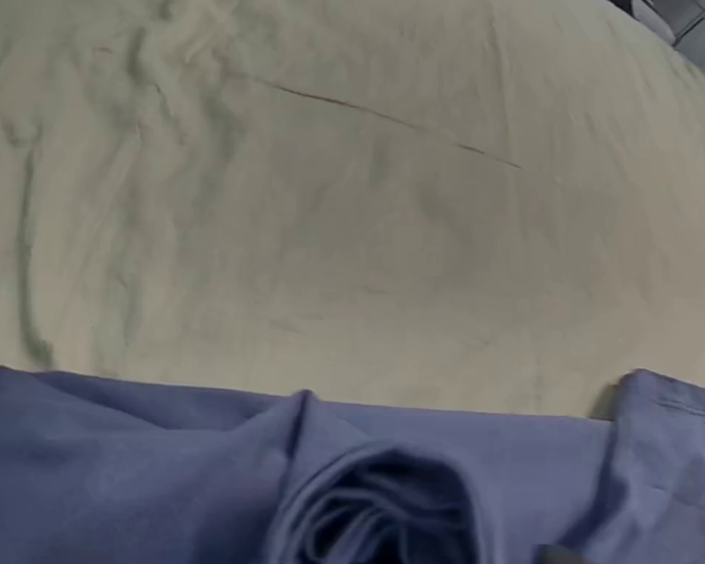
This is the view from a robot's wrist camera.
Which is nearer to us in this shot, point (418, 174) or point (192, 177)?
Point (192, 177).
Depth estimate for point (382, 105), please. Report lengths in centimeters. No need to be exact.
~24 cm.
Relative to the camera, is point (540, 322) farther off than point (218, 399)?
Yes.
